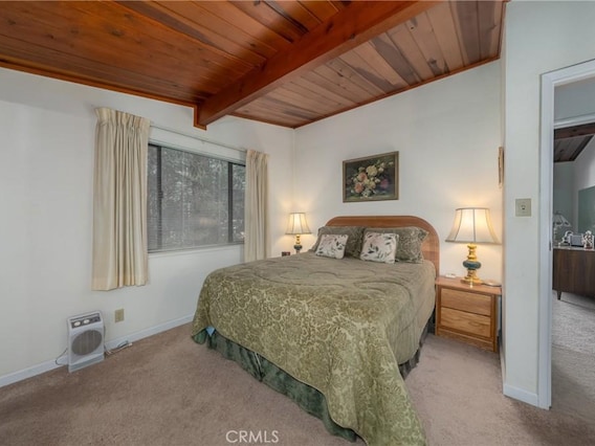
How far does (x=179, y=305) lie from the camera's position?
281 centimetres

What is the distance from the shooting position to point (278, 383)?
1.69 metres

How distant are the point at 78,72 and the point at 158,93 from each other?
0.67 m

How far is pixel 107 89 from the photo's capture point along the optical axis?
224 cm

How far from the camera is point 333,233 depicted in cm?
327

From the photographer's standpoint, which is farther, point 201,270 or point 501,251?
point 201,270

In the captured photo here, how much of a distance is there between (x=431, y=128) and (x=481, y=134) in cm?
49

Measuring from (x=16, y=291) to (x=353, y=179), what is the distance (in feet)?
11.7

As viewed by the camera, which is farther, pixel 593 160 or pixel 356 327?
pixel 593 160

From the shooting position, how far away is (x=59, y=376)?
1.83 metres

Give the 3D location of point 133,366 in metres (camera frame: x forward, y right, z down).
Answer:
(1.96, -1.35, 1.18)

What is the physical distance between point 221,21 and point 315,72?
1.13 m

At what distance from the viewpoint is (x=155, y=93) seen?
2532 mm

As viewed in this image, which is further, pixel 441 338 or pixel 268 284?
pixel 441 338

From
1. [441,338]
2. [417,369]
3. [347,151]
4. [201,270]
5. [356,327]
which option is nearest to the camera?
[356,327]

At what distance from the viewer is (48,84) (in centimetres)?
193

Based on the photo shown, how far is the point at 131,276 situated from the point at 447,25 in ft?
11.4

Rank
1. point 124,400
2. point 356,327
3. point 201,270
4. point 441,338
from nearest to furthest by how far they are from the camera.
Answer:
point 356,327 → point 124,400 → point 441,338 → point 201,270

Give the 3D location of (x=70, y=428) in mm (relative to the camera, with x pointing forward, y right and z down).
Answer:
(1356, -1307, 1184)

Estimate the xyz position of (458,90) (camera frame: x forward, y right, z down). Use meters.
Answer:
(2.75, 1.69, -1.40)

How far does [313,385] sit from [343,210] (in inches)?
99.9

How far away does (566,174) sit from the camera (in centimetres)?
479

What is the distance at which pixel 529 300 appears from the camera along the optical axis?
168 cm
